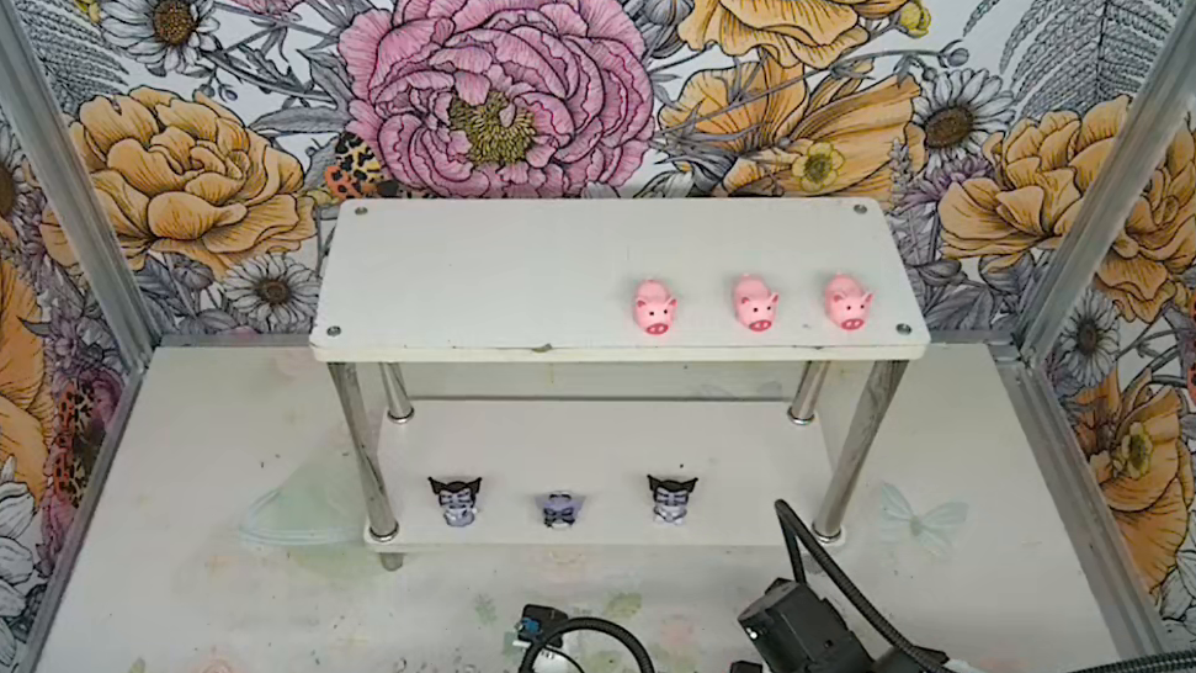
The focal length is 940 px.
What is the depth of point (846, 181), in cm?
109.5
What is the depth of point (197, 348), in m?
1.251
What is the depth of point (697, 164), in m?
1.071
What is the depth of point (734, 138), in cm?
105.1
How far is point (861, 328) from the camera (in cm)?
75.5
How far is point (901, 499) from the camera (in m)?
1.080
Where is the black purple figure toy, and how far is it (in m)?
(670, 498), 0.942 m
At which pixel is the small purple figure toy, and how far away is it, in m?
(558, 512), 0.940 m
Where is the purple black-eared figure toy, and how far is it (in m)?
(458, 508), 0.942 m
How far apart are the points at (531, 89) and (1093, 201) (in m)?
0.677
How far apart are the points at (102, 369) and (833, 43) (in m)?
0.934
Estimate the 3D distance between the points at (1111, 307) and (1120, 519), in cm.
25.4
